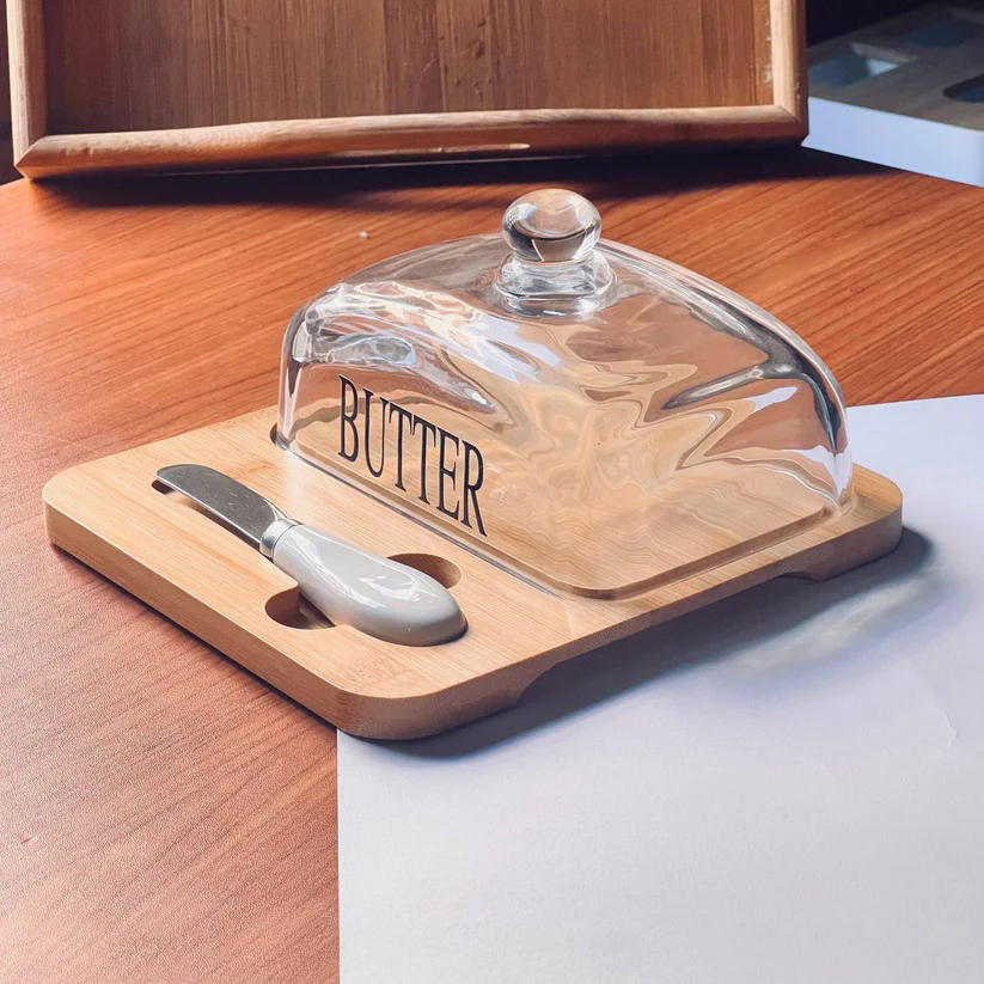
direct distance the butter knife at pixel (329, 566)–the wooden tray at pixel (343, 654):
3.3cm
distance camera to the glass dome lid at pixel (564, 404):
61.9cm
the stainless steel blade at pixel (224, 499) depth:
65.1cm
